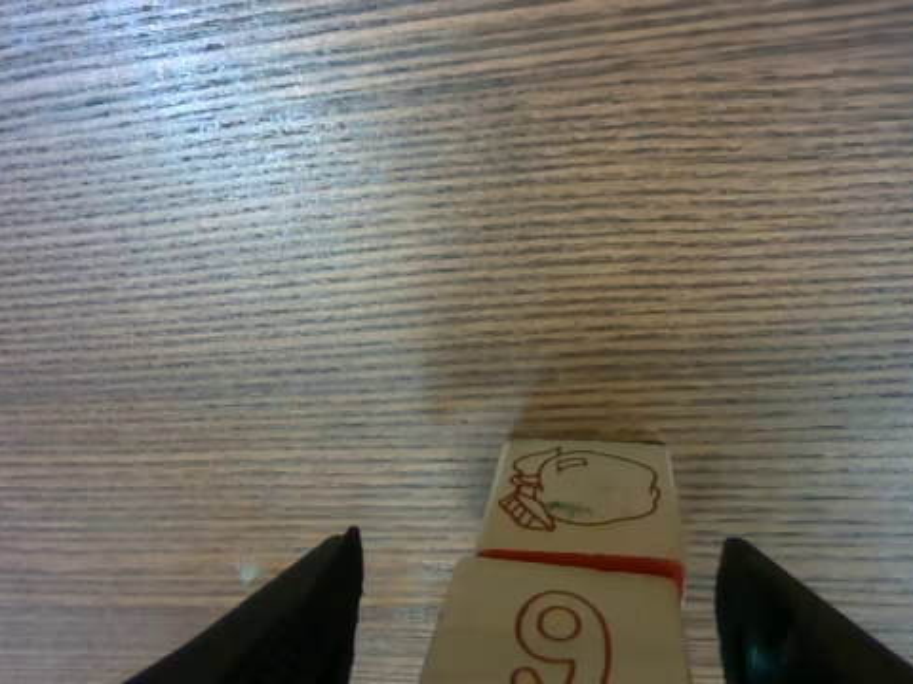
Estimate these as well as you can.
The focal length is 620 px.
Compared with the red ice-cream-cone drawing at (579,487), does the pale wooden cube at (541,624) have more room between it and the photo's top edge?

yes

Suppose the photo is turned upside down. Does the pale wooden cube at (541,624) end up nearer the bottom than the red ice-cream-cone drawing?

no

